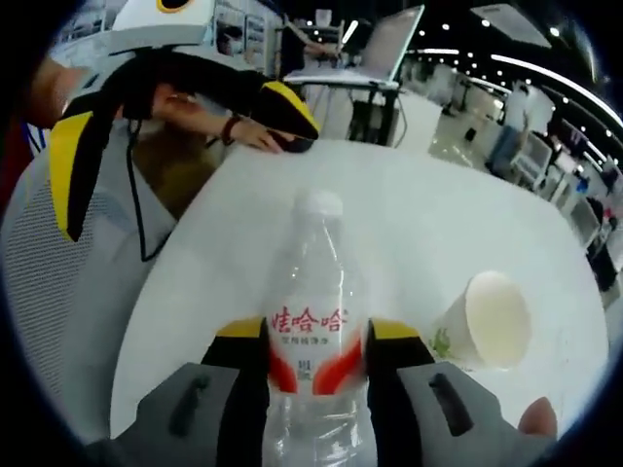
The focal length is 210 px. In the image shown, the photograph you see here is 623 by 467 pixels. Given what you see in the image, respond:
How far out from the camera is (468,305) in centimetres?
8.9

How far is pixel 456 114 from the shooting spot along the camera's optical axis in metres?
3.67

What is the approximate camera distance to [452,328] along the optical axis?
0.10 m

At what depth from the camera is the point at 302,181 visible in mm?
299

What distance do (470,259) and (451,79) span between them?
5.58m

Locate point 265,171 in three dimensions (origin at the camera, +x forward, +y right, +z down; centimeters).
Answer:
(31.4, -8.0, -9.2)

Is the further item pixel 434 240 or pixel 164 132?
pixel 164 132

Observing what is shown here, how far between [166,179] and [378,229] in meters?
0.68

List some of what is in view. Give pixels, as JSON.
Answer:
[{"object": "clear water bottle", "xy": [310, 321]}]

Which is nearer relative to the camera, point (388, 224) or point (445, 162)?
point (388, 224)

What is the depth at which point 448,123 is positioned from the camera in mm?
3752

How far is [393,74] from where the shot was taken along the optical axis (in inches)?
13.73

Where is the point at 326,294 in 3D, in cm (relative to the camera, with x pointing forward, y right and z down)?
(8.8, 0.5, 2.8)

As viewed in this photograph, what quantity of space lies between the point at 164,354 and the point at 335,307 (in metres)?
0.16

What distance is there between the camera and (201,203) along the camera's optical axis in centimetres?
25.4

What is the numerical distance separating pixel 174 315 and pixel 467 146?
478.5cm

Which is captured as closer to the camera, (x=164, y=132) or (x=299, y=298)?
(x=299, y=298)

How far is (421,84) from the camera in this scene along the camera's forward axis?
3479mm
